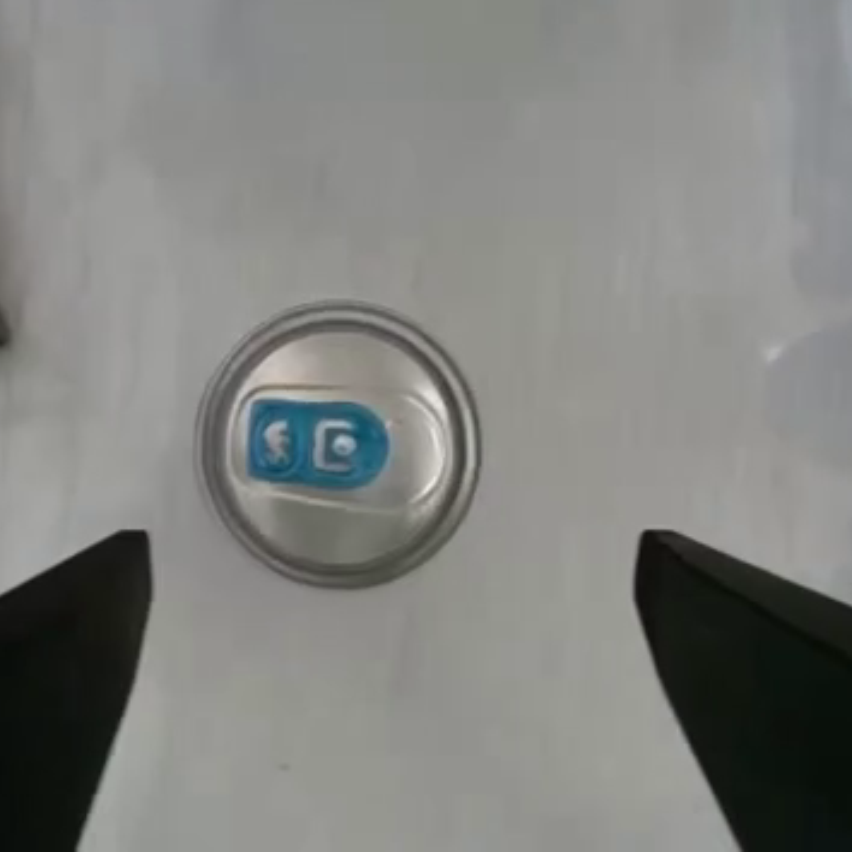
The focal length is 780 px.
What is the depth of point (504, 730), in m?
0.274
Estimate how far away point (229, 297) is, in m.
0.271
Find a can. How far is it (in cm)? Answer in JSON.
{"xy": [338, 422], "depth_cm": 27.1}
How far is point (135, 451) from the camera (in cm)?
26.3
